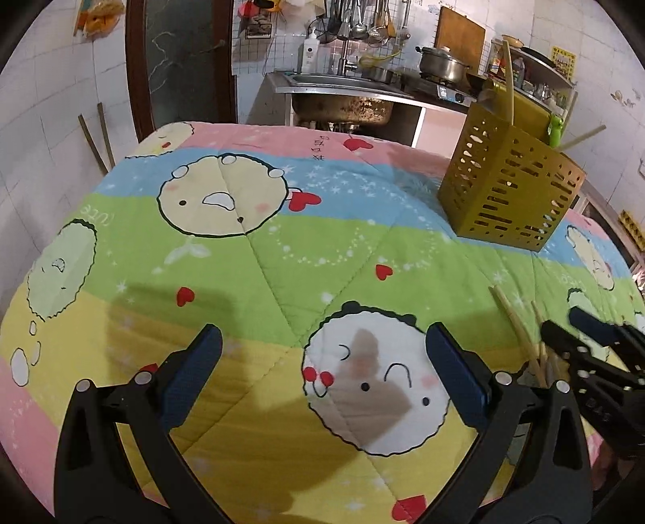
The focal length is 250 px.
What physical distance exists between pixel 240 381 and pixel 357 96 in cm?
97.3

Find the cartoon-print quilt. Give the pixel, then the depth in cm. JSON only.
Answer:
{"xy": [250, 250], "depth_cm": 18.5}

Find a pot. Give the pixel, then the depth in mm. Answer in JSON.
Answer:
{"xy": [442, 69], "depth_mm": 881}

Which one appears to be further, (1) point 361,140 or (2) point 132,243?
(1) point 361,140

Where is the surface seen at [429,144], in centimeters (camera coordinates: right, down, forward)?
(53.2, -55.8, 106.4)

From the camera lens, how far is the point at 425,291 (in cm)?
17.7

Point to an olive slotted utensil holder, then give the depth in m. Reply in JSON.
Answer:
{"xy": [512, 190], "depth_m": 0.184}

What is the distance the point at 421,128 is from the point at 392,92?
0.772 ft

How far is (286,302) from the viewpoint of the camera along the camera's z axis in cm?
16.0

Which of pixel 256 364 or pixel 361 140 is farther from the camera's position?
pixel 361 140

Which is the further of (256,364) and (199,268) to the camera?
(199,268)

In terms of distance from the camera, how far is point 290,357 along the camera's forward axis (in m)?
0.14

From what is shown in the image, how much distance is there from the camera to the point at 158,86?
0.93m

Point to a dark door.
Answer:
(182,61)

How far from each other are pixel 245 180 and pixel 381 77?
4.338 feet

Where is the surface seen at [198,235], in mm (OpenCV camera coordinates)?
(-101, -18, 185)

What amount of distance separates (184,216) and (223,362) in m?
0.14

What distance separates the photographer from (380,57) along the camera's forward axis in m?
1.06

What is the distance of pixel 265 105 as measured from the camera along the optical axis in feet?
3.96

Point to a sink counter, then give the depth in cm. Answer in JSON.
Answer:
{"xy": [343, 81], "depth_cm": 95.3}

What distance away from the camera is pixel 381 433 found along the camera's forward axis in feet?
0.36

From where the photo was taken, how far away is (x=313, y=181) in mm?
254
